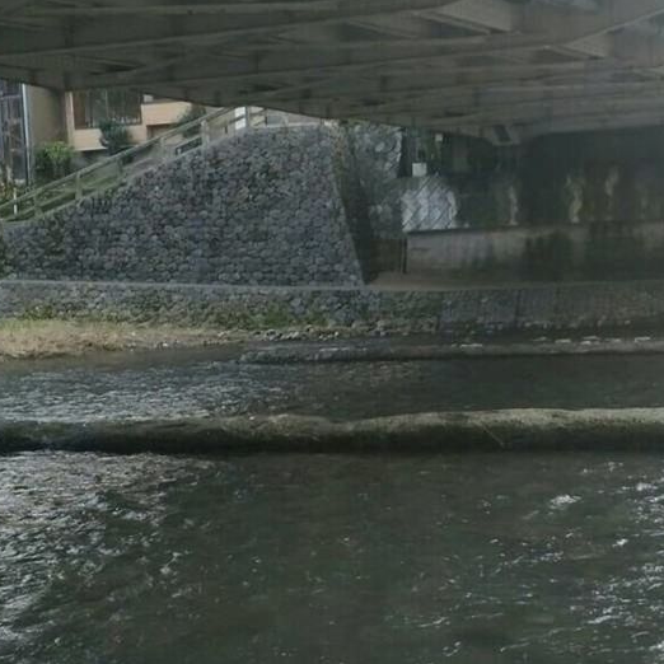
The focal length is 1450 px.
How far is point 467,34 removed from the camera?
1929cm

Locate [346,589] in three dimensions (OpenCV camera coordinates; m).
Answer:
(0.10, 1.64, 9.32)

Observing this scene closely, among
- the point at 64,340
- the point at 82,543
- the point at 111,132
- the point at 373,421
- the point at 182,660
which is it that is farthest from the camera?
the point at 111,132

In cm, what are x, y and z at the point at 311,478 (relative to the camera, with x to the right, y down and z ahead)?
(-19, 135, 1343)

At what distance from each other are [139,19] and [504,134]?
17441 mm

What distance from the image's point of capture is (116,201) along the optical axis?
3669cm

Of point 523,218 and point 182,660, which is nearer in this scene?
point 182,660

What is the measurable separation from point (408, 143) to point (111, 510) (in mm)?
24190

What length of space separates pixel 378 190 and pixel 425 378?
13986mm

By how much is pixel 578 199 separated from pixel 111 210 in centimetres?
1181

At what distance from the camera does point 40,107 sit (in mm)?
50207

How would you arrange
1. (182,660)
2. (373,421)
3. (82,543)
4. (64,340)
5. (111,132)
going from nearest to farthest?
(182,660) → (82,543) → (373,421) → (64,340) → (111,132)

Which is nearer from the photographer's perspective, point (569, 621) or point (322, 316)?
point (569, 621)

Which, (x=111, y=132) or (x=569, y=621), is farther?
(x=111, y=132)

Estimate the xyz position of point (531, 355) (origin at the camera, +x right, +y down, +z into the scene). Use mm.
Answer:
(3351, 395, 24301)

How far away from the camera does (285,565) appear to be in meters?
10.1

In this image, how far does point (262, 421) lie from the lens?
15.2 meters

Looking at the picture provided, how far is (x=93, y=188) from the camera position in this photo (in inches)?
1489

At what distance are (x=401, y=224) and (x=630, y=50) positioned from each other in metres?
13.9

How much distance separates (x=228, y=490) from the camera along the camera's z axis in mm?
13049

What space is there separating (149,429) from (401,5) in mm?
5139

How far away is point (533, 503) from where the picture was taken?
11643 millimetres

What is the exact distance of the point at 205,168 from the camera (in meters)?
36.1
